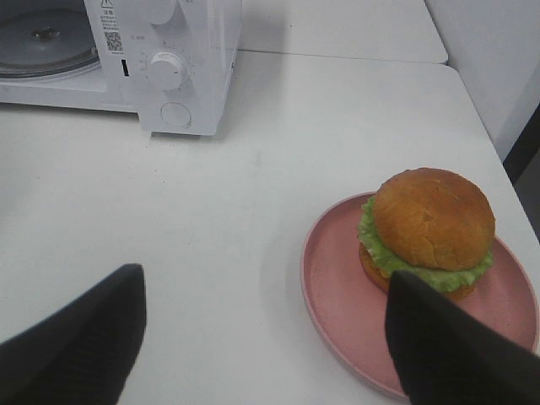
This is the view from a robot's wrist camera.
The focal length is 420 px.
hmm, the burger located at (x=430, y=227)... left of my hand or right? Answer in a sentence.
It's right for the burger located at (x=430, y=227).

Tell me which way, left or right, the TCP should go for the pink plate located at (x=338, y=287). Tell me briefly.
right

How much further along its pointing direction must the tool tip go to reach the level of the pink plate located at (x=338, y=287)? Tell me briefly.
Approx. 22.5 centimetres.

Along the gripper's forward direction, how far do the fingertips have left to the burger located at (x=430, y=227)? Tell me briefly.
19.4 centimetres.

